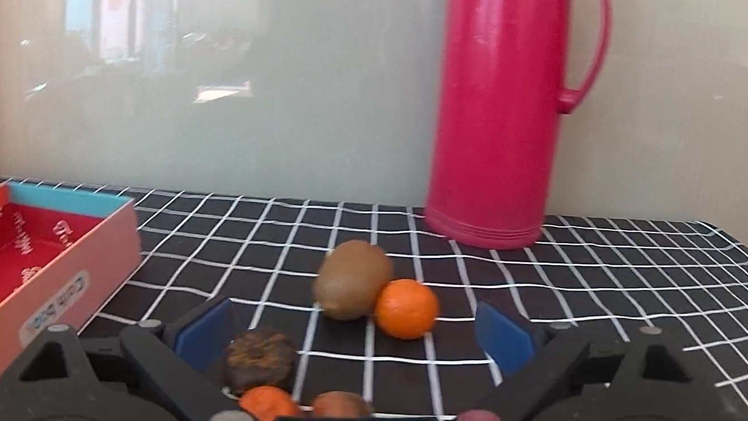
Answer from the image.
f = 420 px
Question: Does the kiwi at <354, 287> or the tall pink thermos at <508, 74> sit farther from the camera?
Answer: The tall pink thermos.

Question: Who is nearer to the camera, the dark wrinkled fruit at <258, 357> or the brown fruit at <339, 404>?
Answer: The brown fruit.

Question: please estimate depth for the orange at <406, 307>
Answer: 25.2 centimeters.

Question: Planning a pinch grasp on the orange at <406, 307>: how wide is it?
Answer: 4.0 centimeters.

